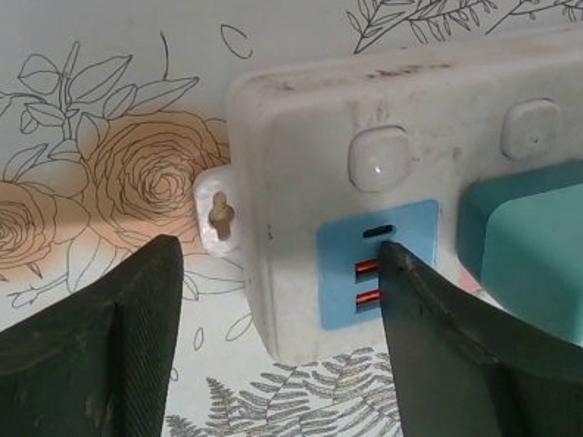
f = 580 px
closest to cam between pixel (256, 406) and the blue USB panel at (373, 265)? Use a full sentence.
Looking at pixel (256, 406) and the blue USB panel at (373, 265), what sits nearer the lens is the blue USB panel at (373, 265).
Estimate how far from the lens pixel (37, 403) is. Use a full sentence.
Pixel (37, 403) sits 66 mm from the camera.
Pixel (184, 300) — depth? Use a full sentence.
The camera depth at pixel (184, 300) is 176 mm.
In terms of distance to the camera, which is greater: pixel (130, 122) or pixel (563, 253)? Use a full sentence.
Between pixel (130, 122) and pixel (563, 253), the more distant from the lens is pixel (130, 122).
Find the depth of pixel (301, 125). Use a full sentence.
From the lens, pixel (301, 125) is about 126 mm away.
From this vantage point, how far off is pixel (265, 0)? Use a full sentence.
The depth of pixel (265, 0) is 141 mm.
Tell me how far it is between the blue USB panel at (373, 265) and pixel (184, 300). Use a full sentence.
The blue USB panel at (373, 265) and pixel (184, 300) are 60 mm apart.
